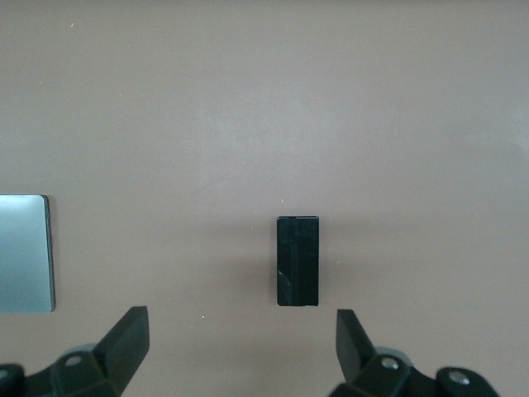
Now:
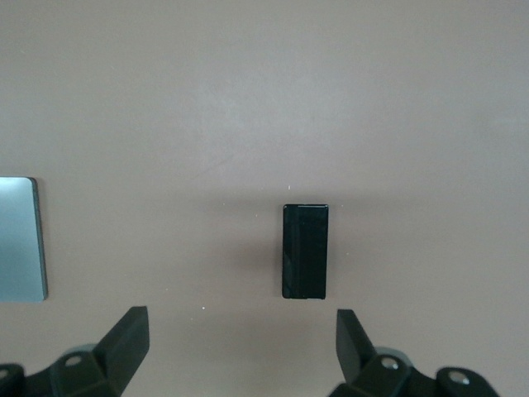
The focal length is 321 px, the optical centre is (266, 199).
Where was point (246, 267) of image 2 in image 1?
[243, 277]
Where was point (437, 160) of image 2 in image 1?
[418, 174]
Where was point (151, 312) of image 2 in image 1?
[152, 318]
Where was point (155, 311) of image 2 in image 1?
[156, 320]
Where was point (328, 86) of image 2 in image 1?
[315, 108]
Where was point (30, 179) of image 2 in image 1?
[43, 196]
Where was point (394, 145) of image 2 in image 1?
[378, 160]
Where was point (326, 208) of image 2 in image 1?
[316, 219]
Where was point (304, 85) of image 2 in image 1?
[294, 108]
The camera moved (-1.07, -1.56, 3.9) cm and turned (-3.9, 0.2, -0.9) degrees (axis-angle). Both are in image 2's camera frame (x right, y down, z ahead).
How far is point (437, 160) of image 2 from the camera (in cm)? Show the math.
Match in image 1: (418, 174)
Lens distortion: small
Without the rotation = (418, 174) rotated by (3.9, -0.2, 0.9) degrees = (418, 154)
Disparity in x = 418 - 437 = -19 px
Pixels from centre = 418 - 266 = 152 px
Depth = (focal length * move right - pixels from centre * move ahead) / disparity = (321 * (-1.07) - 152 * 3.9) / (-19) = (-343.47 - 592.8) / (-19) = -936.27 / (-19) = 49.3 cm
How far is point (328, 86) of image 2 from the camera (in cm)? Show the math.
Match in image 1: (315, 108)
Lens distortion: small
Without the rotation = (315, 108) rotated by (3.9, -0.2, 0.9) degrees = (317, 85)
Disparity in x = 317 - 328 = -11 px
Pixels from centre = 317 - 266 = 51 px
Depth = (focal length * move right - pixels from centre * move ahead) / disparity = (321 * (-1.07) - 51 * 3.9) / (-11) = (-343.47 - 198.9) / (-11) = -542.37 / (-11) = 49.3 cm
